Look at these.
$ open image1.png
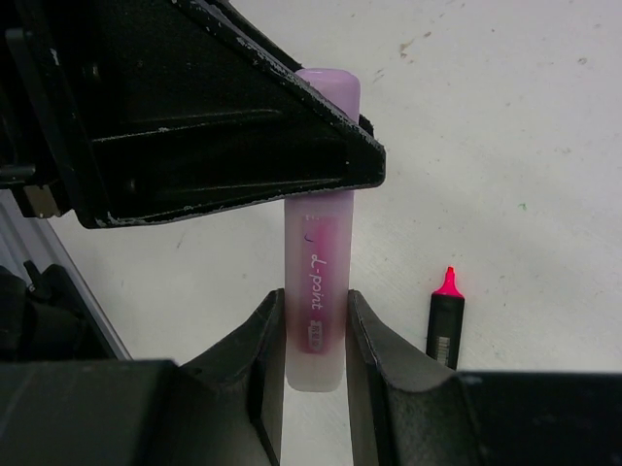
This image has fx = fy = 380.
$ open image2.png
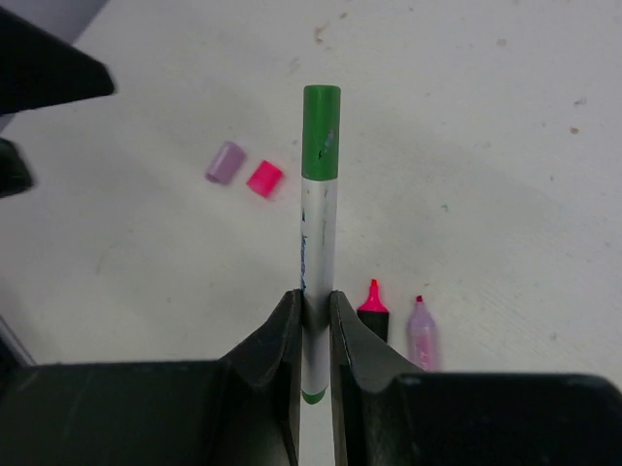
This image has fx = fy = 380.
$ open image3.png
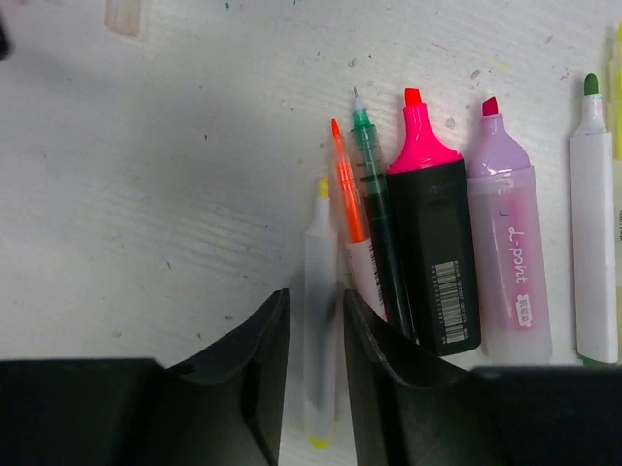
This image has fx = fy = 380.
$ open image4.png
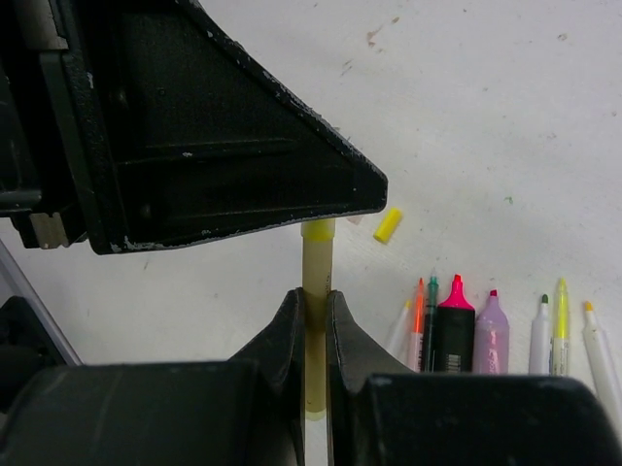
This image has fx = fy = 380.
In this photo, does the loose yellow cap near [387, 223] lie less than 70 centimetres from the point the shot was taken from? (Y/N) Y
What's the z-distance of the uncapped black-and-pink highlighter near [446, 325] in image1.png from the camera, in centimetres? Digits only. 31.1
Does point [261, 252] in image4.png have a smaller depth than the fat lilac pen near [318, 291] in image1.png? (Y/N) N
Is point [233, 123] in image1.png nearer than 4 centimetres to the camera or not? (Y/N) N
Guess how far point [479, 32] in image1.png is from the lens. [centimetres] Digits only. 42.2
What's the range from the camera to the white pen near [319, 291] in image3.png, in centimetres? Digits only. 15.2
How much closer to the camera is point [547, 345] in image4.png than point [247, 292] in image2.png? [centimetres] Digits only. 9.1
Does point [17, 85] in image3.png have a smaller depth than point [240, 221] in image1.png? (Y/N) Y
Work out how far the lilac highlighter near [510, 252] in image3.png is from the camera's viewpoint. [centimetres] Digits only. 13.5
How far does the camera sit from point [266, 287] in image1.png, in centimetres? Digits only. 38.5
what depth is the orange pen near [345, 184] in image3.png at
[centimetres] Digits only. 14.0
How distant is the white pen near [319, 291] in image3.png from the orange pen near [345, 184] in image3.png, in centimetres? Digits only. 4.3
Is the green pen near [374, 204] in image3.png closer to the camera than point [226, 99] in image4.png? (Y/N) N
